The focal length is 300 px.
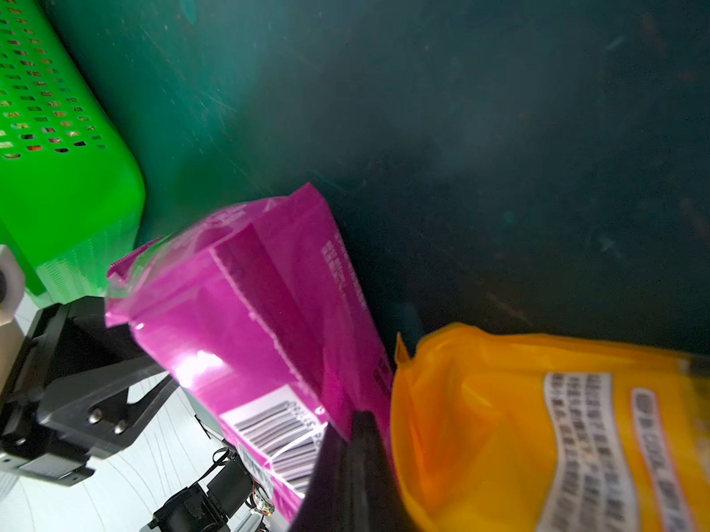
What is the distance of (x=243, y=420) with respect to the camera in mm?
84

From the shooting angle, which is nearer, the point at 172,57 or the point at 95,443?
the point at 172,57

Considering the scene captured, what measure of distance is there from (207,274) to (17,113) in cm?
22.9

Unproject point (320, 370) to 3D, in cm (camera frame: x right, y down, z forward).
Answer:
(-1.0, 2.8, 8.4)

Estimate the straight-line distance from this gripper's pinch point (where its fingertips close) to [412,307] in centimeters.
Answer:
4.9

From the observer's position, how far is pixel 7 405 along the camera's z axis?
15.6 cm

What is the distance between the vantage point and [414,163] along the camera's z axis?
9.4 cm

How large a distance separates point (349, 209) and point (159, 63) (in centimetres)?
13.0

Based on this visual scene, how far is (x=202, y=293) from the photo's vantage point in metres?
0.07

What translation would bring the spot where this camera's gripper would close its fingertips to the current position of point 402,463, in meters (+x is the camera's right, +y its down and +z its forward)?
(0.013, -0.001, -0.014)

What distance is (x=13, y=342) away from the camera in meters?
0.17

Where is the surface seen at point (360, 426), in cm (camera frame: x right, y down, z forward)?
(0.1, 4.2, 8.4)

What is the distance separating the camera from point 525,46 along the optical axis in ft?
0.22

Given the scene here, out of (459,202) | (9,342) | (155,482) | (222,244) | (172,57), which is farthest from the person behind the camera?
(155,482)

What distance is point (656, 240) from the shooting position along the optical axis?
6.9 cm

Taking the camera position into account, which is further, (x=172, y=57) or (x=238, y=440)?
(x=172, y=57)

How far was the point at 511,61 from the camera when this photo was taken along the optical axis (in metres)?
0.07

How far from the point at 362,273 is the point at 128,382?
0.507ft

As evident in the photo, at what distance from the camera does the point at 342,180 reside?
4.43 inches

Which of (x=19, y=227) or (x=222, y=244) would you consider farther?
(x=19, y=227)

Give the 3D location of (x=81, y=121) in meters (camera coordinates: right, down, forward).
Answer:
(-0.196, -0.097, 0.200)

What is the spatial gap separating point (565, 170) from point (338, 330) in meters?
0.07

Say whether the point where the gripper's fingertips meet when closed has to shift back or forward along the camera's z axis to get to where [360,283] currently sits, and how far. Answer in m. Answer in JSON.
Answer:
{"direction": "forward", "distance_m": 0.036}

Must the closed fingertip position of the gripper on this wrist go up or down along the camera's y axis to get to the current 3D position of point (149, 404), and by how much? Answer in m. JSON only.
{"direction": "down", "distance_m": 0.038}

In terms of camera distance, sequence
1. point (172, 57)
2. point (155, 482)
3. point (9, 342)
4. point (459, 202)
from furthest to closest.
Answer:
point (155, 482) → point (9, 342) → point (172, 57) → point (459, 202)

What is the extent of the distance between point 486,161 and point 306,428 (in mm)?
84

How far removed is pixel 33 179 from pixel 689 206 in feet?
0.97
